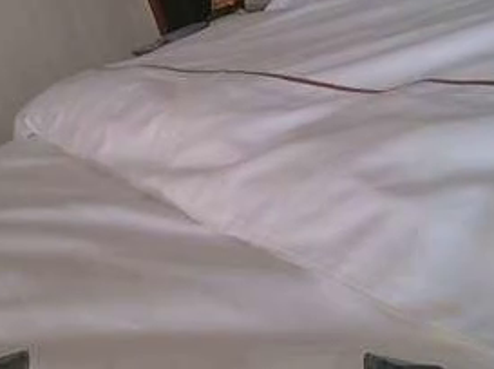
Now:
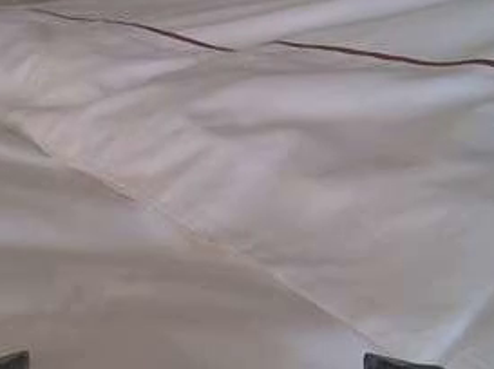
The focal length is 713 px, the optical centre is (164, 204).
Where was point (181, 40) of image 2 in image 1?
[316, 86]
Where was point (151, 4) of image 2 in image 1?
[267, 46]
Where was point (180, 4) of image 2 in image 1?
[299, 44]
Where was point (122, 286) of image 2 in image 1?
out of view
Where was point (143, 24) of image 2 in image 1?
[269, 72]
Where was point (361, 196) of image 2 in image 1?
out of view
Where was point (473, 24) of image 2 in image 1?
out of view
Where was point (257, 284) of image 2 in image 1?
out of view
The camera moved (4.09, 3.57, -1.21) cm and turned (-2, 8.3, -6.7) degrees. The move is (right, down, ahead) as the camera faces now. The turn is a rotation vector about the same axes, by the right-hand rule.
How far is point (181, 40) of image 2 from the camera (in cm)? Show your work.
Match in image 1: (316, 86)
Lens distortion: small
Without the rotation = (316, 86) rotated by (2, -8.3, 6.7) degrees = (225, 75)
Parallax in x = 225 − 181 = 44 px
Pixels from centre = 225 − 164 = 61 px
Depth = (focal length × move right − pixels from centre × move ahead) ÷ parallax = (713 × 4.09 − 61 × (-1.21)) ÷ 44 = (2916.17 − (-73.81)) ÷ 44 = 2989.98 ÷ 44 = 68.0 cm
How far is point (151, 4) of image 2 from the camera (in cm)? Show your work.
Match in image 1: (267, 46)
Lens distortion: small
Without the rotation = (267, 46) rotated by (2, -8.3, 6.7) degrees = (183, 29)
Parallax in x = 183 − 151 = 32 px
Pixels from centre = 183 − 164 = 19 px
Depth = (focal length × move right − pixels from centre × move ahead) ÷ parallax = (713 × 4.09 − 19 × (-1.21)) ÷ 32 = (2916.17 − (-22.99)) ÷ 32 = 2939.16 ÷ 32 = 91.8 cm
